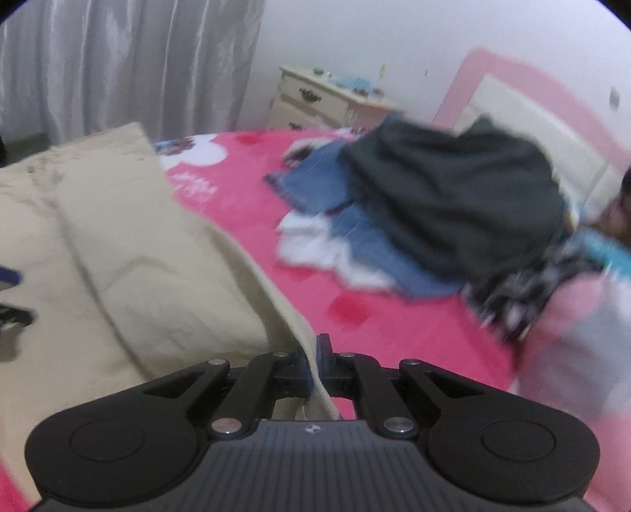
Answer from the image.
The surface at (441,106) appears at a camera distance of 1071 mm.
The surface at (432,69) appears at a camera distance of 1079 mm.
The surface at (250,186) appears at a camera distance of 468 mm.
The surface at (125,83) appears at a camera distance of 846 mm.
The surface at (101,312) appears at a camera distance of 223 mm.
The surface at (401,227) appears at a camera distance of 433 mm.
